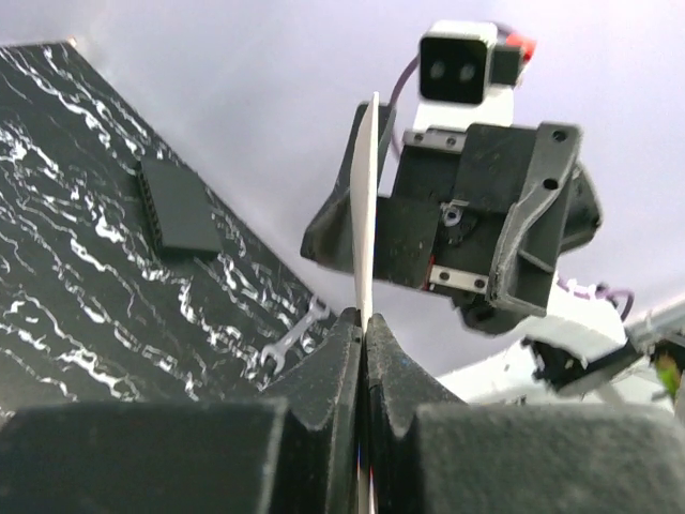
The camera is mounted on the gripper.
Point to the dark block. If it isn't there, say "none".
(176,205)

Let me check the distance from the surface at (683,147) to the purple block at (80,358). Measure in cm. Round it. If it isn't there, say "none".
none

Point to the table, then give the depth in cm. If it isn't there, say "none".
(32,214), 57 cm

Tell me the distance between the camera and the wrench. Measure in cm. Round it. If it isn't there, say "none".
It's roughly 77 cm from the lens.

Looking at this photo, what's the depth of the surface at (434,239) (cm)? Round it.
About 26 cm.

